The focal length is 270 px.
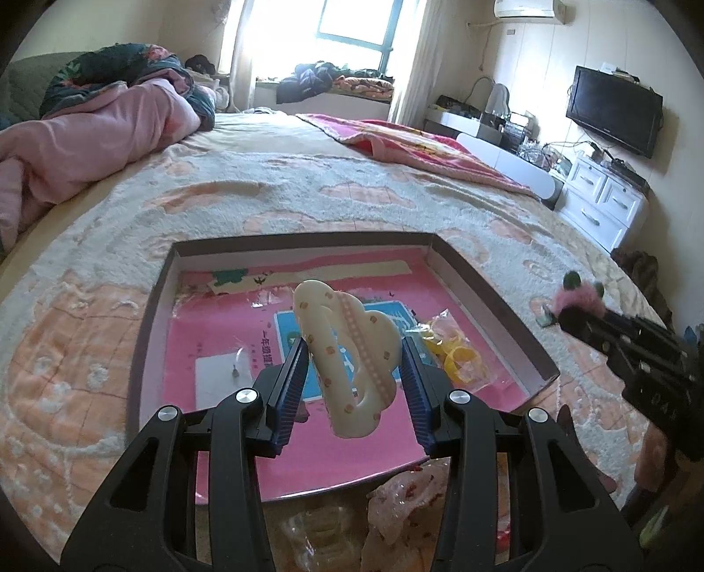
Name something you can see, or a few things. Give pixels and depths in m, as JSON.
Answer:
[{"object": "small white card", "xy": [219, 378], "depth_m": 0.153}, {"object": "bed", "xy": [263, 193], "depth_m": 0.408}, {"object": "open tray", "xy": [489, 295], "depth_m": 0.250}]

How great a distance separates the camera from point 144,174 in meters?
0.416

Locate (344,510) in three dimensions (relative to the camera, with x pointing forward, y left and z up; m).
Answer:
(0.094, 0.003, -0.108)

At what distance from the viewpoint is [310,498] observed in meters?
0.095

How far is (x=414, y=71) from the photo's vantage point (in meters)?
2.027

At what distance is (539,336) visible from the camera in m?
0.259

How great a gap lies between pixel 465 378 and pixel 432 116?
2.961 meters

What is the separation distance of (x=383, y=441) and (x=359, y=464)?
0.075 feet

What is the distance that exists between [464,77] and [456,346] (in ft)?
10.720

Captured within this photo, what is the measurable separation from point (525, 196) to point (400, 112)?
77.84 inches

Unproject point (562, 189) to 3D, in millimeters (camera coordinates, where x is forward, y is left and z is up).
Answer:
(1259, -1340, 578)

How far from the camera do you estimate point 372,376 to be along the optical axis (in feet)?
0.362

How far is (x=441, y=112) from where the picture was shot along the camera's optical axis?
2.270 metres

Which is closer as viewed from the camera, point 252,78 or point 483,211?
point 483,211

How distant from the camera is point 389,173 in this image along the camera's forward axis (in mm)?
592

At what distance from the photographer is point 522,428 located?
0.061m

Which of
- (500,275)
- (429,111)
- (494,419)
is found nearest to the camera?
(494,419)

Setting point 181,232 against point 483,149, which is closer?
point 181,232
